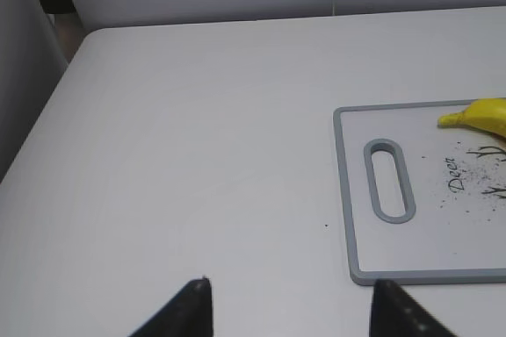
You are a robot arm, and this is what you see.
1. tcp to the grey handle at (387, 145) along the approach axis, how far
Answer in centimeters.
35.9
2. From the tips of the fingers, how far forward along the approach axis is the cutting board at (448, 206) (centimeters)?
28.2
3. Is the grey handle at (387, 145) sitting left or right of the fingertips?
right
4. Looking down from my wrist, is the cutting board at (448, 206) off to my left? Reply YES or NO.
NO
